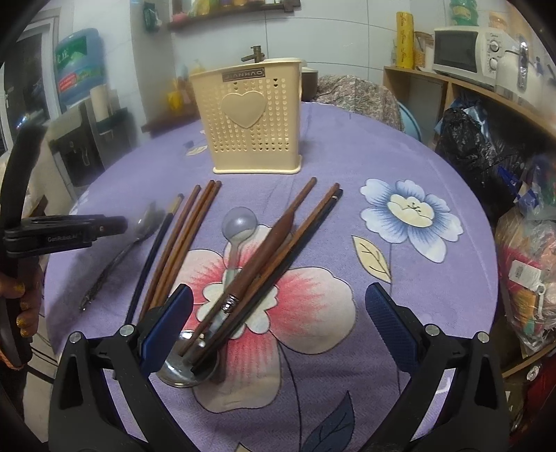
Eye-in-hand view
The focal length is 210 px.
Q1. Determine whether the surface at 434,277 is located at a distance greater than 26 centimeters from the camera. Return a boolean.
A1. false

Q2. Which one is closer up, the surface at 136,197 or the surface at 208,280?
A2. the surface at 208,280

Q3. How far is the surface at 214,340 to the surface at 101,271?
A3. 17.0 centimeters

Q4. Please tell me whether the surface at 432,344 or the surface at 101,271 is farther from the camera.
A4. the surface at 101,271

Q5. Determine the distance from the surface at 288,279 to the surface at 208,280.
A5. 6.8 centimeters

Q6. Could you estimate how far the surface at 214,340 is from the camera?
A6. 12.6 centimeters

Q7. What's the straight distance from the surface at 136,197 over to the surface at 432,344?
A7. 36.9 centimeters

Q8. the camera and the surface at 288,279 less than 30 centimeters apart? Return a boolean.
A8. true

